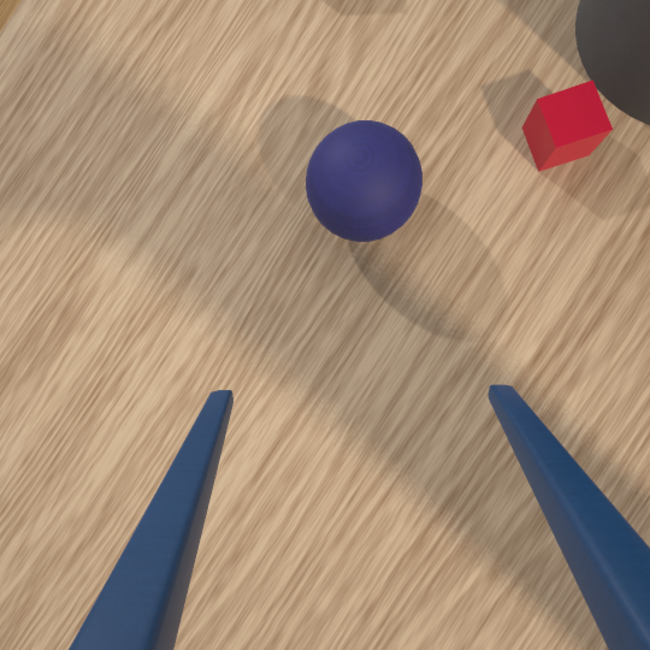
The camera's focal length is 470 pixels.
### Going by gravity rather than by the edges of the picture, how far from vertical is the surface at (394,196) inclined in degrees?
approximately 41°

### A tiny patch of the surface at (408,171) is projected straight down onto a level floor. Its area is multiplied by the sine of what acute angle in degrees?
approximately 40°

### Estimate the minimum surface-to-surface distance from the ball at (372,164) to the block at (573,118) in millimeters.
approximately 62 mm

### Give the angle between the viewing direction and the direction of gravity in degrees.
approximately 10°

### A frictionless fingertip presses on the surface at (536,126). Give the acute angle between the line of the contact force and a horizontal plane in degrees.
approximately 0°

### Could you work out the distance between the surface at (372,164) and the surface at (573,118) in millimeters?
approximately 102 mm

